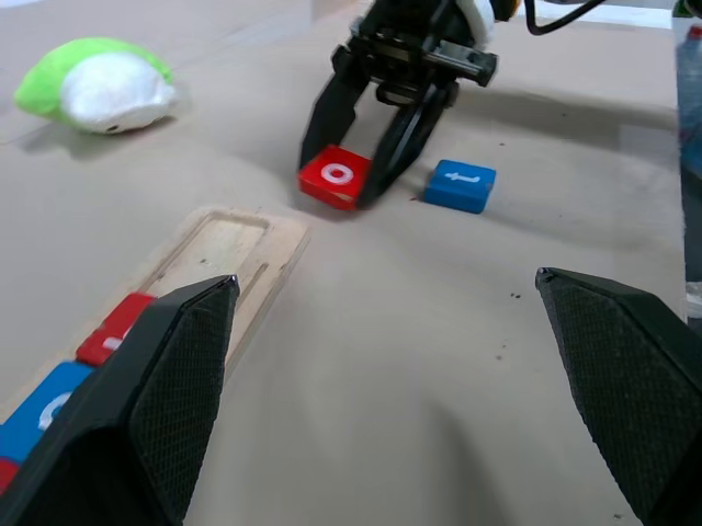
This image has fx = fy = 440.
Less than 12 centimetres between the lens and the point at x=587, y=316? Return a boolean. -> true
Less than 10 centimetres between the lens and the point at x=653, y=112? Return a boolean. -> false
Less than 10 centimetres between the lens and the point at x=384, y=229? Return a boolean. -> false
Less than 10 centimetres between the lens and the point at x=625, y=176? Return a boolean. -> false
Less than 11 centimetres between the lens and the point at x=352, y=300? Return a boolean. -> false
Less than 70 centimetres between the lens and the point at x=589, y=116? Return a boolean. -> true
